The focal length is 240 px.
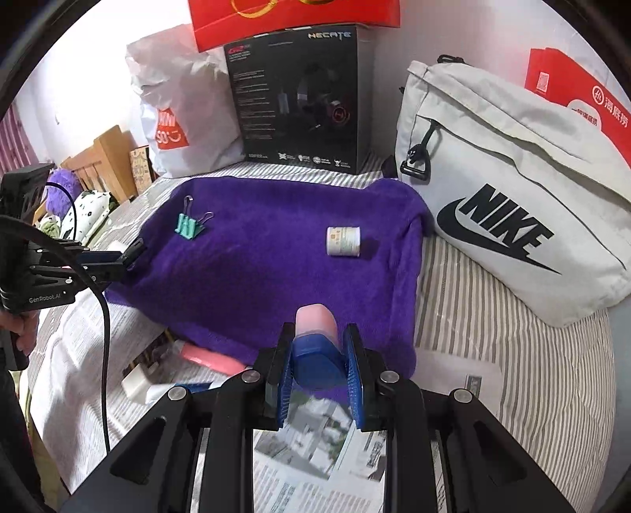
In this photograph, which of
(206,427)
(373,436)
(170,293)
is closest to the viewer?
(206,427)

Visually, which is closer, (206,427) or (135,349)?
(206,427)

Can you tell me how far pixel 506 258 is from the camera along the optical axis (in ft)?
0.620

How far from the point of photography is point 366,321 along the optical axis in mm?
202

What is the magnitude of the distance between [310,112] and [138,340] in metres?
0.370

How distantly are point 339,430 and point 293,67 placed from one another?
16.19 inches

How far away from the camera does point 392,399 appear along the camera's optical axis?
0.066 meters

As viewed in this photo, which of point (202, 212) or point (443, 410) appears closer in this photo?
point (443, 410)

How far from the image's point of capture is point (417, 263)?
7.86 inches

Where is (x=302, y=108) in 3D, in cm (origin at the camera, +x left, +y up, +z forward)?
(2.6, 23.3, 29.9)

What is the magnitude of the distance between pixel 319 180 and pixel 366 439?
0.337 m

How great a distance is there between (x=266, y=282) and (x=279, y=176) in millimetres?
211

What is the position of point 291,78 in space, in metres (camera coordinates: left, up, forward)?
(0.041, 0.266, 0.263)

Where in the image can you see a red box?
[292, 19]

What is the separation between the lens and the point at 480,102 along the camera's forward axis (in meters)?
0.156

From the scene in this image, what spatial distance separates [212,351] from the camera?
7.21 inches

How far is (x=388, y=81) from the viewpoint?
11.22 inches

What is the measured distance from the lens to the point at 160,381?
0.172 m
